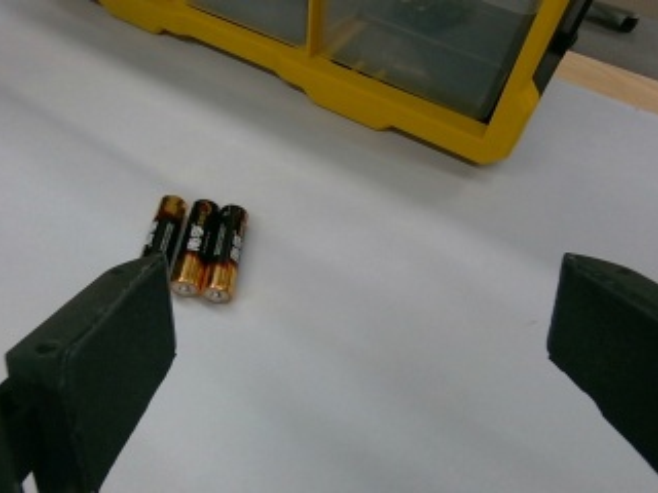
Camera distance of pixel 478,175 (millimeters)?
262 millimeters from the camera.
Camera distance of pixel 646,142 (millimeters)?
296 millimeters from the camera.
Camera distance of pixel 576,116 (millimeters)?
308 millimeters from the camera.
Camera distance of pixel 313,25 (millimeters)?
263 millimeters from the camera.
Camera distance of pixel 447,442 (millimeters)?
170 millimeters from the camera.
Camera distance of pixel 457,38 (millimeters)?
229 millimeters from the camera.
